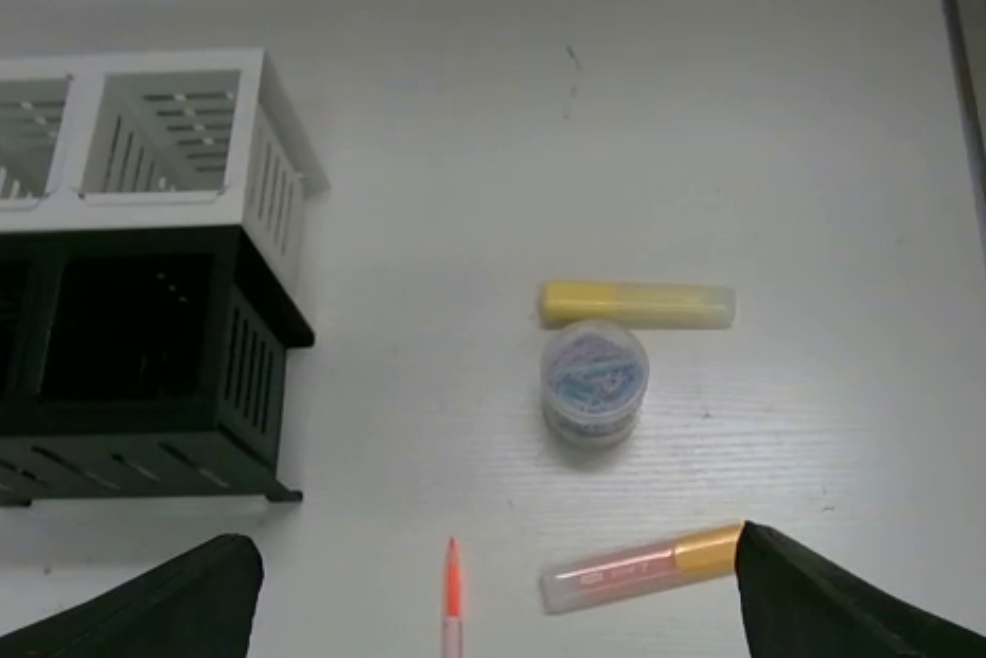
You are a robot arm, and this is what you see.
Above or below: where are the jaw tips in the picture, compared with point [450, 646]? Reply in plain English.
The jaw tips appear above point [450, 646] in the picture.
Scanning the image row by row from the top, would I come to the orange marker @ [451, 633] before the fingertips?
No.
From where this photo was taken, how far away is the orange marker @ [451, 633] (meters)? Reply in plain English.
It's roughly 0.460 m from the lens.
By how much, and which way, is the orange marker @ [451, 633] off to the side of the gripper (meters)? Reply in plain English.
Roughly 0.034 m to the left.
